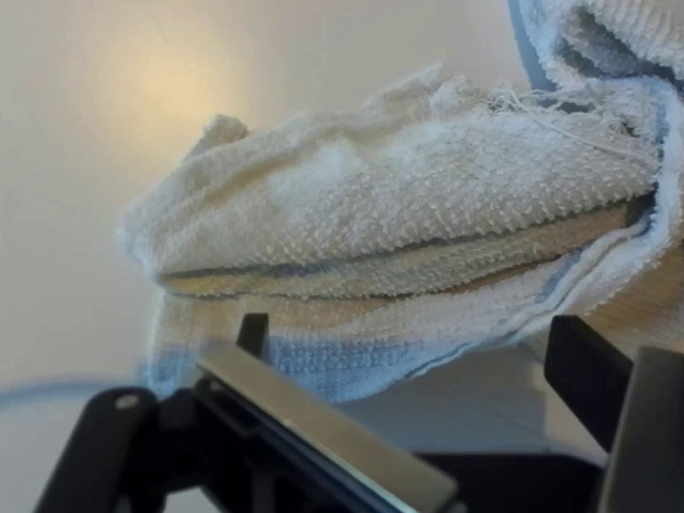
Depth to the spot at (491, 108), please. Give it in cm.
roughly 23 cm
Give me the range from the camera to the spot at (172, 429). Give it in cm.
roughly 10 cm
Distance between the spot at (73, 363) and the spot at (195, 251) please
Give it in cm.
roughly 9 cm
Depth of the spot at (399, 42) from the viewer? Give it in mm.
roughly 238 mm
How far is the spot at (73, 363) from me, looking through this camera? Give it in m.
roughly 0.22 m
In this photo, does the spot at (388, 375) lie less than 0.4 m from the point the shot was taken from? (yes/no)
yes
